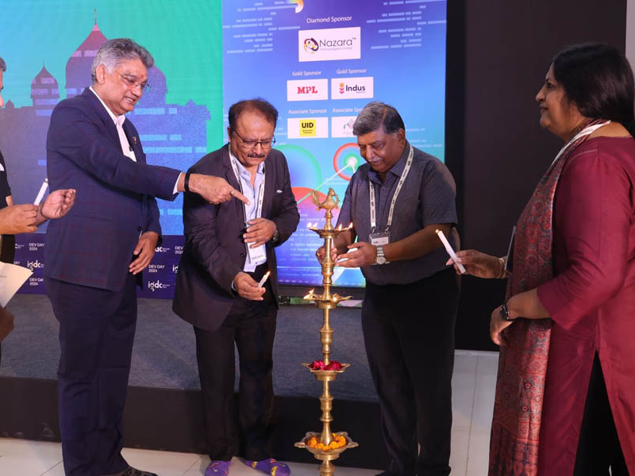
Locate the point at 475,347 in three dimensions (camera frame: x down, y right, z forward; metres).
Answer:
(0.87, 1.25, 5.26)

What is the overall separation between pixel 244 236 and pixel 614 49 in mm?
1634

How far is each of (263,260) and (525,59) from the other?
3016 mm

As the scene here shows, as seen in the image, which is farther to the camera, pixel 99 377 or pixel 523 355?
pixel 99 377

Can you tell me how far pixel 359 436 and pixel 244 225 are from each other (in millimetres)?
1208

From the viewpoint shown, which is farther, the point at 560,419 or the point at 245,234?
the point at 245,234

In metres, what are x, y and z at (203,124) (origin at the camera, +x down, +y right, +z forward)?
(-1.05, -1.05, 6.09)

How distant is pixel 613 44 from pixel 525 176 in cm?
110

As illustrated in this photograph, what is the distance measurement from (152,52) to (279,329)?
2.96 metres

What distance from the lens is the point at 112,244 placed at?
2.72m

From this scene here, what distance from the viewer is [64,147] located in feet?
8.85

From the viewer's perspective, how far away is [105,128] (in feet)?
9.02

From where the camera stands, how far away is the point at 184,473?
10.4ft

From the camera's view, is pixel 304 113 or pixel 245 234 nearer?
pixel 245 234

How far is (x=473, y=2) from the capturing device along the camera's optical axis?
501cm

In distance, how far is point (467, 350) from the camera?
17.3ft

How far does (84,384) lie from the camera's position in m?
2.74

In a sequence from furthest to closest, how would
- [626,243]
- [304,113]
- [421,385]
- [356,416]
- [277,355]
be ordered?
[304,113] > [277,355] > [356,416] > [421,385] > [626,243]

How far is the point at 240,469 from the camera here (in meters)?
3.19

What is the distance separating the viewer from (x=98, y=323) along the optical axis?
2731 millimetres

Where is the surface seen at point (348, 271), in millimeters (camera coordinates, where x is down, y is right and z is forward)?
(293, 265, 5737)

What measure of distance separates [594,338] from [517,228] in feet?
1.21

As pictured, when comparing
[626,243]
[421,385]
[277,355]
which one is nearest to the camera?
[626,243]
